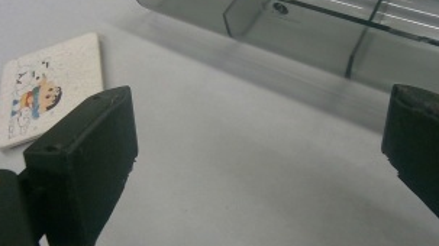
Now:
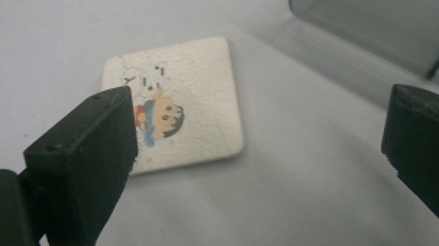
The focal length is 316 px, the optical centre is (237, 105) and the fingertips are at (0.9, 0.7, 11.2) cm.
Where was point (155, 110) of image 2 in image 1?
[40, 93]
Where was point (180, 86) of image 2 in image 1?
[60, 72]
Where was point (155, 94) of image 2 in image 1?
[41, 81]
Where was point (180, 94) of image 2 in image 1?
[59, 78]
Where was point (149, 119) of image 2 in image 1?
[36, 99]
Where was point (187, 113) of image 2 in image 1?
[64, 90]
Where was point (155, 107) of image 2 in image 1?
[41, 91]
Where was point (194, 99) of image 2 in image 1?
[70, 79]
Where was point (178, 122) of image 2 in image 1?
[57, 98]
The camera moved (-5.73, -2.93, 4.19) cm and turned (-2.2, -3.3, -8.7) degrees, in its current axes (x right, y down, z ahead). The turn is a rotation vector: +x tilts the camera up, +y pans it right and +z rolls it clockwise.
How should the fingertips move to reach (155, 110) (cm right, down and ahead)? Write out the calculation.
Same point in image 1: (40, 93)
Lens distortion: small
With the camera's turn undone = (40, 93) rotated by (2.2, 3.3, 8.7) degrees = (68, 54)
Shift in x = 68 - 155 = -87 px
Pixels from centre = 68 - 237 = -169 px
Depth = (focal length * move right - pixels from centre * move ahead) / shift = (316 * (-5.73) - (-169) * 4.19) / (-87) = (-1810.68 - (-708.11)) / (-87) = -1102.57 / (-87) = 12.7 cm
Right of the camera = (x - centre x) * depth / focal length = (155 - 237) * 12.7 / 316 = -3.3 cm
Down from the camera = (y - centre y) * depth / focal length = (110 - 105) * 12.7 / 316 = 0.2 cm
From the fingertips = (right, down, depth) - fingertips = (-3.3, 0.2, 12.7) - (0.9, 0.7, 11.2) = (-4.2, -0.5, 1.5) cm
Would closing now pinch that exact spot? maybe
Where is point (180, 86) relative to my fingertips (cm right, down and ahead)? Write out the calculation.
Same point in image 1: (60, 72)
Lens distortion: small
With the camera's turn undone = (60, 72) rotated by (2.2, 3.3, 8.7) degrees = (90, 36)
Shift in x = 90 - 180 = -90 px
Pixels from centre = 90 - 237 = -147 px
Depth = (focal length * move right - pixels from centre * move ahead) / shift = (316 * (-5.73) - (-147) * 4.19) / (-90) = (-1810.68 - (-615.93)) / (-90) = -1194.75 / (-90) = 13.3 cm
Right of the camera = (x - centre x) * depth / focal length = (180 - 237) * 13.3 / 316 = -2.4 cm
Down from the camera = (y - centre y) * depth / focal length = (86 - 105) * 13.3 / 316 = -0.8 cm
From the fingertips = (right, down, depth) - fingertips = (-2.4, -0.8, 13.3) - (0.9, 0.7, 11.2) = (-3.3, -1.5, 2.1) cm
Would closing now pinch that exact spot? no
